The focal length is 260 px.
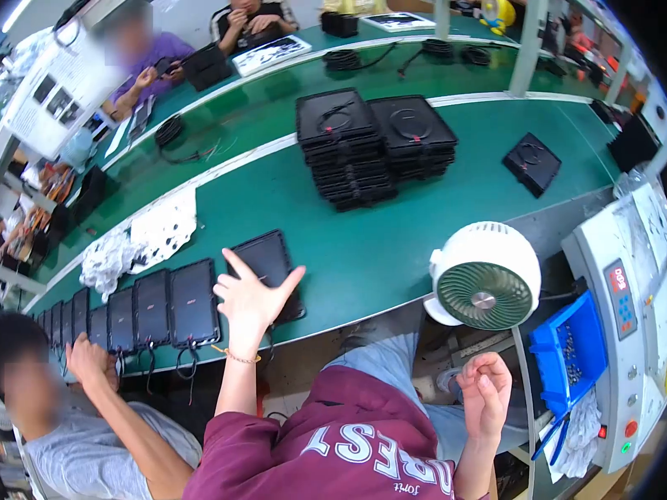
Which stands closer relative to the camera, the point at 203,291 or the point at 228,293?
the point at 228,293

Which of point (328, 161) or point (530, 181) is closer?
point (328, 161)

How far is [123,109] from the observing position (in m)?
0.88

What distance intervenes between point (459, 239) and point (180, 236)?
0.54m

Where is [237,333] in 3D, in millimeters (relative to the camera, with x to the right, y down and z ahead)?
(-128, 112, 315)

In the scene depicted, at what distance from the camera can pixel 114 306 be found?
466mm

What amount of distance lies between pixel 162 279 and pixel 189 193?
0.720 feet

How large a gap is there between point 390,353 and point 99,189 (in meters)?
1.20

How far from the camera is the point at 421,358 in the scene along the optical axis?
3.502ft

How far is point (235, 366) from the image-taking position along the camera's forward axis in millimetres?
297

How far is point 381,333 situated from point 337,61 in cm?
82.8

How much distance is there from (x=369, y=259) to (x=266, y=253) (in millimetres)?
181

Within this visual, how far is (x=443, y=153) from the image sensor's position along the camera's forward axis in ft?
1.20

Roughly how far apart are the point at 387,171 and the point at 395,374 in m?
0.40

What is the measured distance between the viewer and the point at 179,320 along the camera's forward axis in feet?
1.37

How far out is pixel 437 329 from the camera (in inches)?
41.72

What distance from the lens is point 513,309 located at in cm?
24.6

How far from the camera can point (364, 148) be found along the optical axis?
1.200 ft

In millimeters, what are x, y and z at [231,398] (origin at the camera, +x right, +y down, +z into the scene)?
(-138, 205, 290)

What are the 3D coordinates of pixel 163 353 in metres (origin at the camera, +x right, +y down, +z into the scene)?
(-0.339, 0.206, 0.401)
